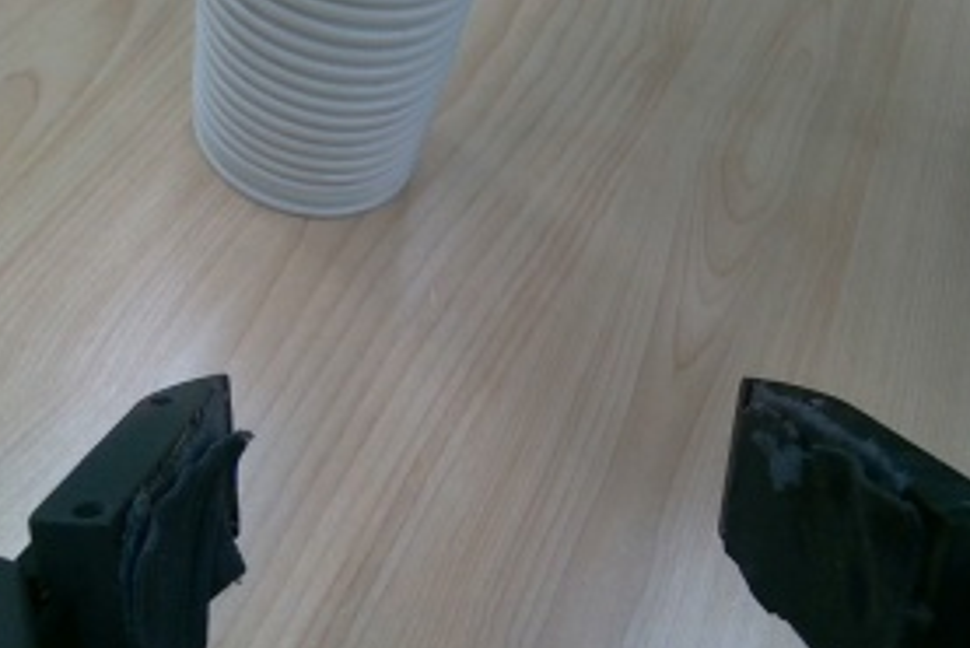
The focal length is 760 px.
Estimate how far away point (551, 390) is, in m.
0.227
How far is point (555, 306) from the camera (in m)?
0.242
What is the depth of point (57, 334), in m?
0.199
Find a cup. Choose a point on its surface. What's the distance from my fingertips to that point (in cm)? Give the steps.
Where the fingertips would meet: at (475, 460), depth ~ 11.2 cm
Cup: at (320, 68), depth ~ 18.6 cm
Ahead = object depth - fingertip depth = 18.6 - 11.2 = 7.4 cm
Right of the fingertips ~ -3.1 cm
Down from the fingertips ~ -9.2 cm
Total distance = sqrt(ahead**2 + right**2 + down**2) = sqrt(7.4**2 + (-3.1)**2 + (-9.2)**2) = 12.2 cm
